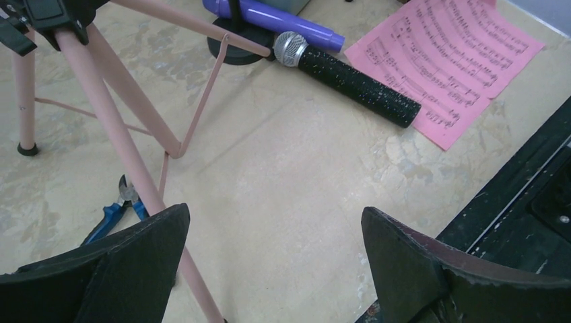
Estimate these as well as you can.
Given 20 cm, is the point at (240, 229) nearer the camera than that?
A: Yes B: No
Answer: B
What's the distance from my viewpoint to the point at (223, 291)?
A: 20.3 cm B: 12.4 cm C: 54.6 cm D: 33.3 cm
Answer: D
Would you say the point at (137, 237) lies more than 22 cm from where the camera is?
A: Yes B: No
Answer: B
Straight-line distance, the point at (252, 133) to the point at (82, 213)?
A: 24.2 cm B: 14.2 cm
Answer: A
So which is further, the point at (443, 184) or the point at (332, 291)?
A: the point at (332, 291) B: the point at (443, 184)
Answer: B
